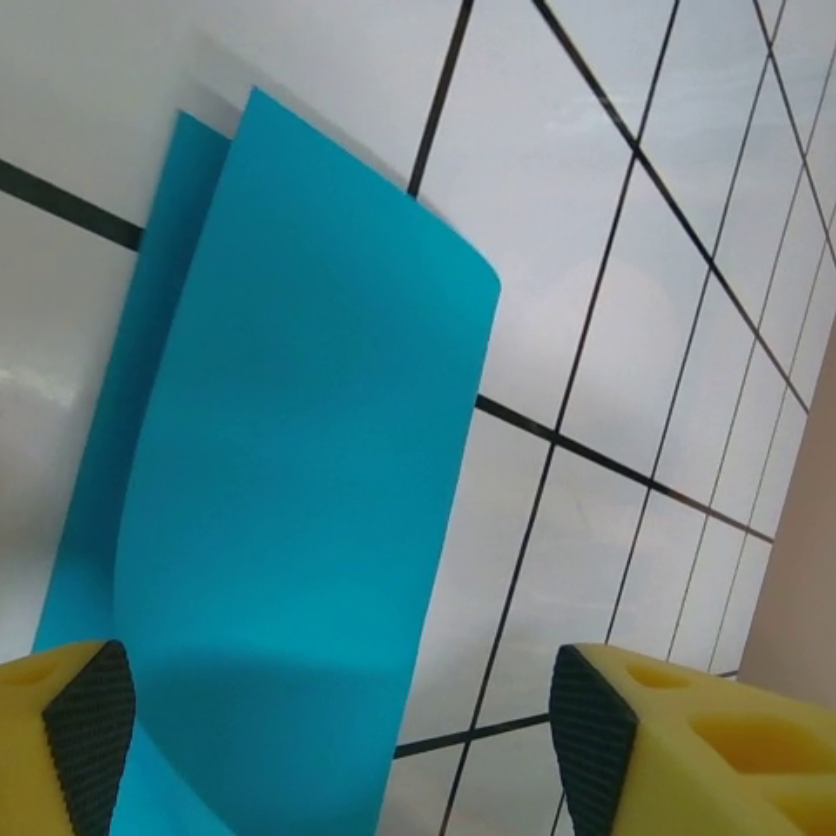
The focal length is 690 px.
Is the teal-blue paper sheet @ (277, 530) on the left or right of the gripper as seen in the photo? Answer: left
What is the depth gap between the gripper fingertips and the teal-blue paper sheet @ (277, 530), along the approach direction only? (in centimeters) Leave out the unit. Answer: 4.5
